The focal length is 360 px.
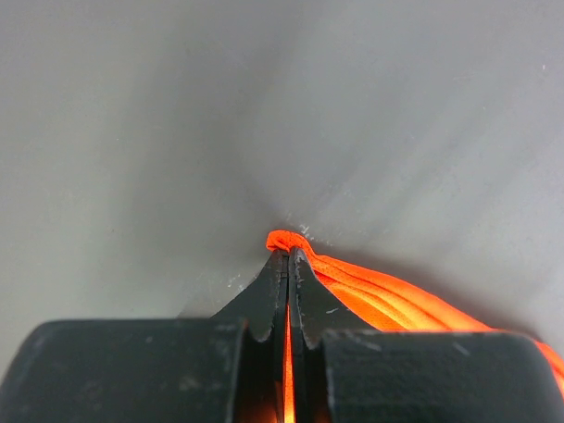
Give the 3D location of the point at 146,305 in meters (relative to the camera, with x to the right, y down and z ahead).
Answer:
(-0.056, 0.039, 0.150)

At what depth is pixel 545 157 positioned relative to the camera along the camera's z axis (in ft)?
0.53

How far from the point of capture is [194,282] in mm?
151

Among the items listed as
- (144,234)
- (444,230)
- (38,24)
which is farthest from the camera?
(444,230)

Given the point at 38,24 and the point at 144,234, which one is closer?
the point at 38,24

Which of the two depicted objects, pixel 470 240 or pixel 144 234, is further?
pixel 470 240

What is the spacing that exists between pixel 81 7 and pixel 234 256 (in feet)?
0.33

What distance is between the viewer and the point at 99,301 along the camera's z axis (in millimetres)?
146

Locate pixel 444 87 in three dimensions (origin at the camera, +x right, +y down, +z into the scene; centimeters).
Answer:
(6.5, -4.9, 14.2)

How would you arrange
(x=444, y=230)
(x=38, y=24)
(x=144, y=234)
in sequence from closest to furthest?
(x=38, y=24)
(x=144, y=234)
(x=444, y=230)

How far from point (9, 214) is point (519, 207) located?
214 millimetres

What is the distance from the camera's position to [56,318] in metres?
0.14

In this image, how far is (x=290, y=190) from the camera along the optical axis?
145mm

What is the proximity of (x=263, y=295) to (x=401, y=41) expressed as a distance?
10.6 cm

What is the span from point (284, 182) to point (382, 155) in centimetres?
4.2

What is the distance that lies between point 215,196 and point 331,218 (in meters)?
0.05

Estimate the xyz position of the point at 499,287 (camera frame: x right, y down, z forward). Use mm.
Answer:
(113, 39, 184)

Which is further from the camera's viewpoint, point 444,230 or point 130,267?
point 444,230

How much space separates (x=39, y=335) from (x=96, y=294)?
0.12m

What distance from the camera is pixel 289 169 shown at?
14.2 centimetres

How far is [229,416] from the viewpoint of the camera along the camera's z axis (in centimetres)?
3.3

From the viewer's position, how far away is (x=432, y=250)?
0.17m

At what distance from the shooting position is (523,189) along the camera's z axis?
0.17 meters
